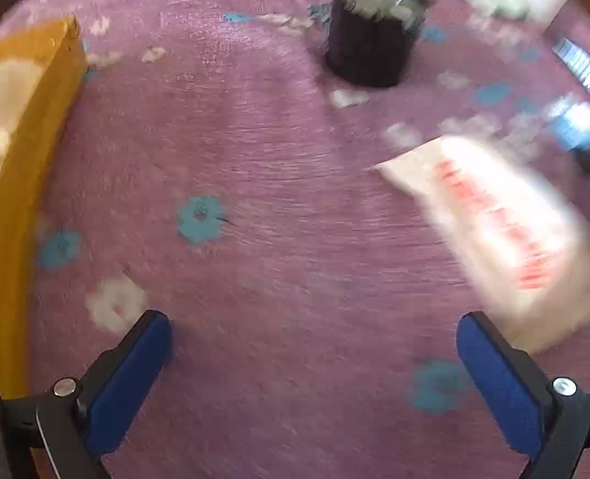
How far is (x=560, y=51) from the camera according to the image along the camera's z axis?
263 millimetres

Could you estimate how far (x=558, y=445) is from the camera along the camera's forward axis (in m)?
0.04

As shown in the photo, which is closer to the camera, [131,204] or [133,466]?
[133,466]

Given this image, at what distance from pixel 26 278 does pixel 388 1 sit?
0.771ft

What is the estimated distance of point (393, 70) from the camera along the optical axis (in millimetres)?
181

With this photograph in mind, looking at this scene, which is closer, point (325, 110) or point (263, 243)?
point (263, 243)

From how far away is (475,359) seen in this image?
95mm

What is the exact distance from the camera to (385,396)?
0.357ft

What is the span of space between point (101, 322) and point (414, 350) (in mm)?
121

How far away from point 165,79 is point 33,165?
101 mm

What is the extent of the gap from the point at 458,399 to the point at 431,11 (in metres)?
0.34

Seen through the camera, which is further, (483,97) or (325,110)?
(483,97)

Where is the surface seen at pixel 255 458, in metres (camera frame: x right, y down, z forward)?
(-0.014, 0.075, 0.097)

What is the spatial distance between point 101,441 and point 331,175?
5.44 inches

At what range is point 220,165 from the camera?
154mm

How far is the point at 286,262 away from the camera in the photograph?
0.13 meters

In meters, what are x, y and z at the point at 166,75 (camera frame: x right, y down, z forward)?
(-0.084, -0.103, 0.188)

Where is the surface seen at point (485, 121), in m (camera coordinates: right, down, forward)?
(0.122, -0.074, 0.184)

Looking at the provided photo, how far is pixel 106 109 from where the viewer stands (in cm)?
17.3

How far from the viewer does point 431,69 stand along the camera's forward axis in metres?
0.21

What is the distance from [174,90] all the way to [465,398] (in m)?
0.22

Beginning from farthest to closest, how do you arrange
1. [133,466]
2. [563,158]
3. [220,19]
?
[220,19], [563,158], [133,466]

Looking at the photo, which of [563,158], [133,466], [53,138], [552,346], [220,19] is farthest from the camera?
[220,19]
